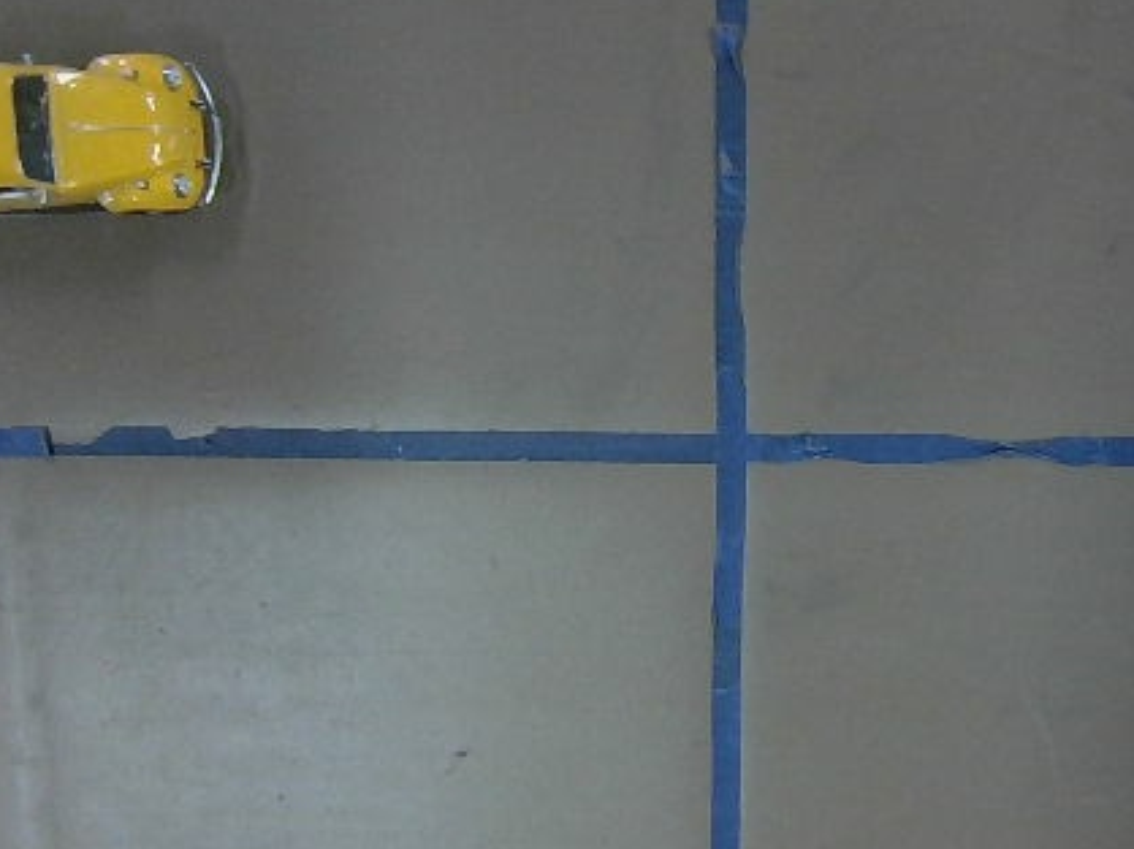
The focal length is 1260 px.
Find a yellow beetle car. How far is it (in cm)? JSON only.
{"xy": [118, 134], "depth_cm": 38.5}
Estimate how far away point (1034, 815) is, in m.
0.45
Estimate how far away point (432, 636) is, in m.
0.44
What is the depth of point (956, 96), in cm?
40.5
